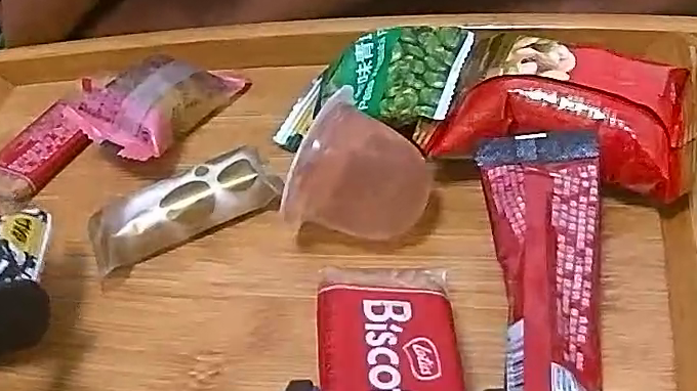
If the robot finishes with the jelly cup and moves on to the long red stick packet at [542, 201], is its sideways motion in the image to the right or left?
Right.
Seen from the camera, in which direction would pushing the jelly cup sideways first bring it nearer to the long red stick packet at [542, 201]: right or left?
Right.
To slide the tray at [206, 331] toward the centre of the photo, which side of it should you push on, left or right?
Left.
